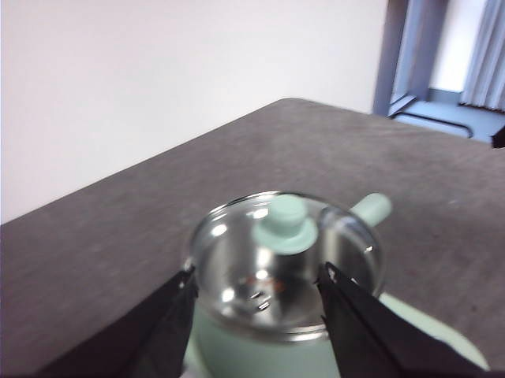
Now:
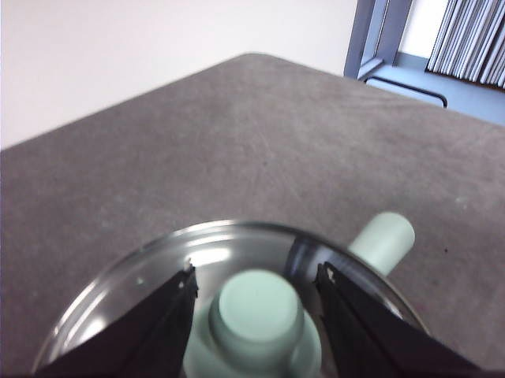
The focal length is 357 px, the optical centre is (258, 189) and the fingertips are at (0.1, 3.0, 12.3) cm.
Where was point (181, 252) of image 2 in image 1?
[249, 209]
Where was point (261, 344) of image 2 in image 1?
[288, 215]
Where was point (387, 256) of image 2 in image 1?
[371, 215]
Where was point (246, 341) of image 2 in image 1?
[282, 214]
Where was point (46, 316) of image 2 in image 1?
[155, 273]
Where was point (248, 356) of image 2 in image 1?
[283, 221]
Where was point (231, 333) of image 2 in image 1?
[275, 212]
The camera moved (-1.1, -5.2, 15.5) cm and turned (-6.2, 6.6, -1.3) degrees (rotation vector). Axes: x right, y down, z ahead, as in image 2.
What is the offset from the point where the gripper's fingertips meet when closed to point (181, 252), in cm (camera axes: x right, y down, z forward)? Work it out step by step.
Match in image 1: (249, 209)
Lens distortion: small
Corrected for the turn = (249, 209) rotated by (6.2, -6.6, 1.3) degrees = (207, 170)
Shift in y = 170 − 252 = -82 px
Pixels from centre = 170 − 189 = -19 px
Depth = (focal length × move down − pixels from centre × move ahead) / shift = (357 × (-5.2) − (-19) × 15.5) / (-82) = (-1856.4 − (-294.5)) / (-82) = -1561.9 / (-82) = 19.0 cm
Right of the camera = (x − centre x) × depth / focal length = (181 − 258) × 19.0 / 357 = -4.1 cm
Down from the camera = (y − centre y) × depth / focal length = (252 − 189) × 19.0 / 357 = 3.4 cm
Offset = (right, down, depth) − fingertips = (-4.1, 3.4, 19.0) − (0.1, 3.0, 12.3) = (-4.2, 0.4, 6.7) cm
Between the fingers? no
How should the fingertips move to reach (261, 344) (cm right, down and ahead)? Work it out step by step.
Match in image 1: (288, 215)
Lens distortion: small
Corrected for the turn = (288, 215) rotated by (6.2, -6.6, 1.3) degrees = (247, 176)
Shift in y = 176 − 344 = -168 px
Pixels from centre = 176 − 189 = -13 px
Depth = (focal length × move down − pixels from centre × move ahead) / shift = (357 × (-5.2) − (-13) × 15.5) / (-168) = (-1856.4 − (-201.5)) / (-168) = -1654.9 / (-168) = 9.9 cm
Right of the camera = (x − centre x) × depth / focal length = (261 − 258) × 9.9 / 357 = 0.1 cm
Down from the camera = (y − centre y) × depth / focal length = (344 − 189) × 9.9 / 357 = 4.3 cm
Offset = (right, down, depth) − fingertips = (0.1, 4.3, 9.9) − (0.1, 3.0, 12.3) = (0.0, 1.3, -2.4) cm
Between the fingers? maybe
